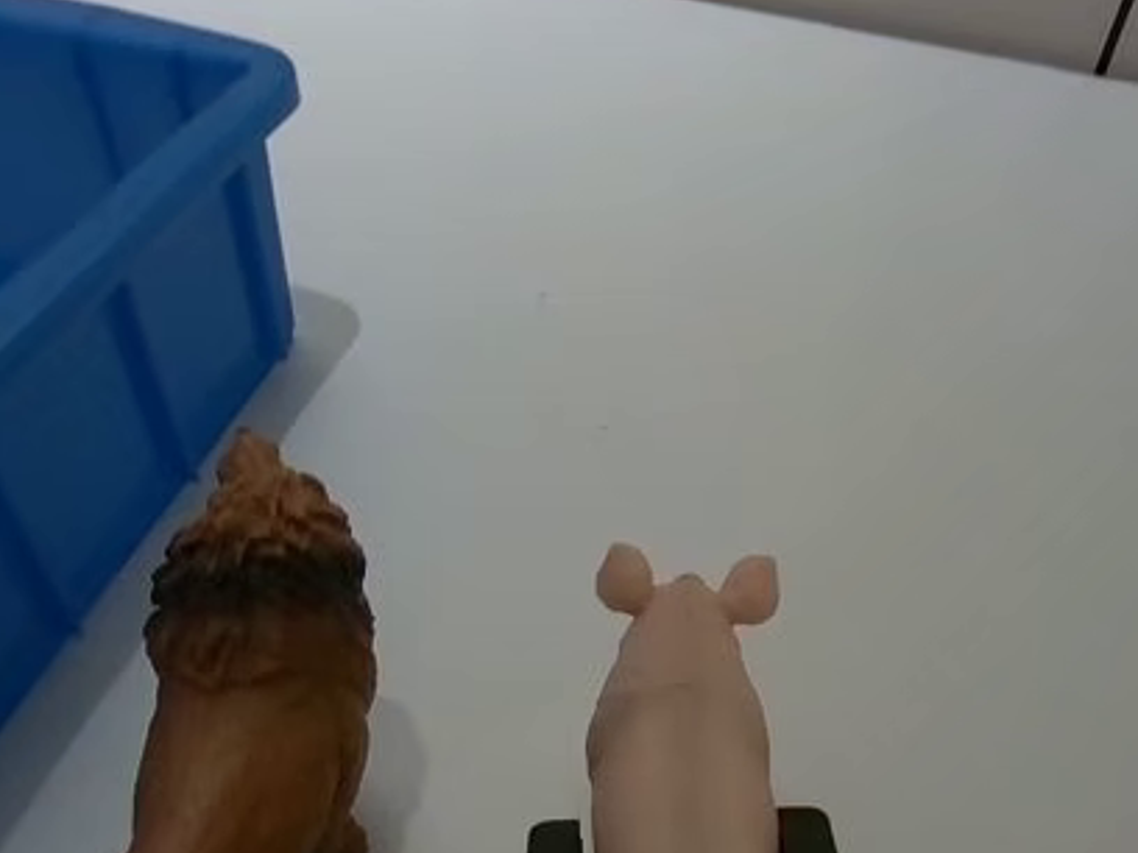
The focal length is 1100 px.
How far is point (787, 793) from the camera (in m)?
0.214
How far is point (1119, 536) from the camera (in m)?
0.268
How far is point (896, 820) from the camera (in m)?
0.213
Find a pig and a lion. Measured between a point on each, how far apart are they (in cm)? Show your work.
Pig: pixel (679, 770), depth: about 15.9 cm
Lion: pixel (249, 742), depth: about 15.5 cm
Gap across the image: about 6.1 cm
Depth gap = 15.9 - 15.5 = 0.4 cm
Straight-line distance = sqrt(gap across the image^2 + depth gap^2) = sqrt(6.1^2 + 0.4^2) = 6.1 cm
